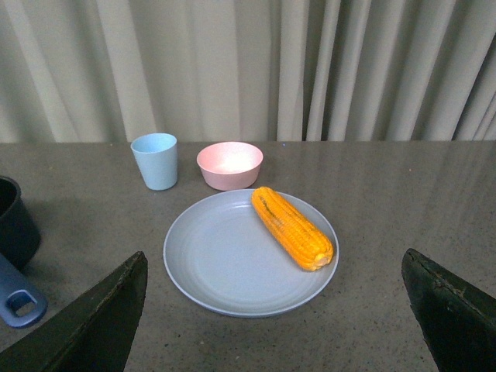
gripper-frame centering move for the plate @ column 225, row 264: Left: 4 centimetres and down: 22 centimetres.
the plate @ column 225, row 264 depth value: 40 centimetres.
